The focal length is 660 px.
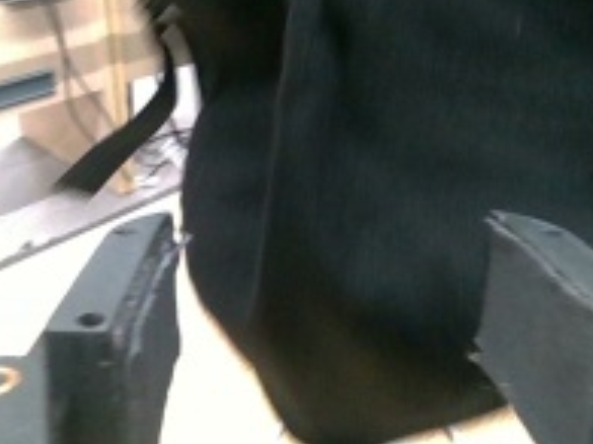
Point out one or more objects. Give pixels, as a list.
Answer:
- bag (466,101)
- flat black strap (126,135)

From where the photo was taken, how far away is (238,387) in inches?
18.42

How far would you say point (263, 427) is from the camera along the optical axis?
43.8cm

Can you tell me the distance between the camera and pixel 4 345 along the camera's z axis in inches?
19.40

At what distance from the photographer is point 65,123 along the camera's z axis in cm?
172.1

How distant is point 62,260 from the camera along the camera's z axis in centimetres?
59.2

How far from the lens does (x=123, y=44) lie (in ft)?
5.221

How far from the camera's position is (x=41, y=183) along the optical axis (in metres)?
1.814
